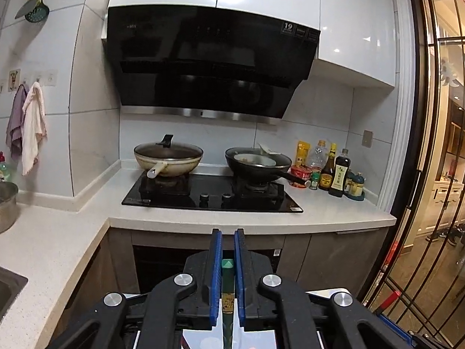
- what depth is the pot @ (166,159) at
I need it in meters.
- 0.910 meters.
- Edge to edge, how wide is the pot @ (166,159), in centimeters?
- 17.8 centimeters.
